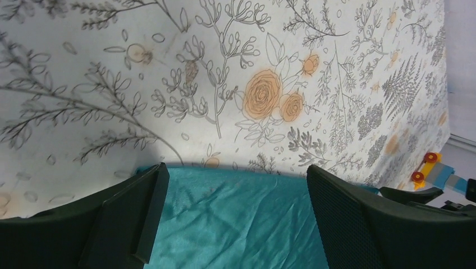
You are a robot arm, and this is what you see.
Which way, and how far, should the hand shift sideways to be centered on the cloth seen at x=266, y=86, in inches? right 0.9
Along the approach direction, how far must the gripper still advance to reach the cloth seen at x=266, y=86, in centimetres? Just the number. 6.7
